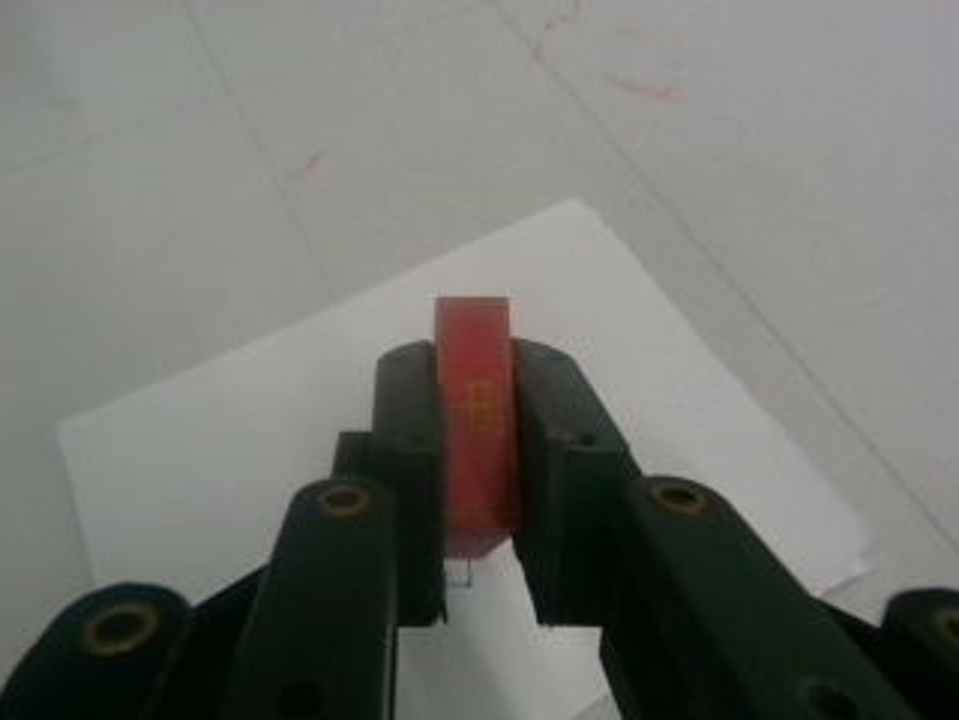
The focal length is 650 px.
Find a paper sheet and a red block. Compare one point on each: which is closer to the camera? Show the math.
Paper sheet: at (190, 457), depth: about 14.8 cm
Red block: at (472, 319), depth: about 10.3 cm
Depths: 10.3 < 14.8
Closer: red block
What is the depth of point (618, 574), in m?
0.072
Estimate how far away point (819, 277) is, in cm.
16.4
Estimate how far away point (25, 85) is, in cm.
20.5
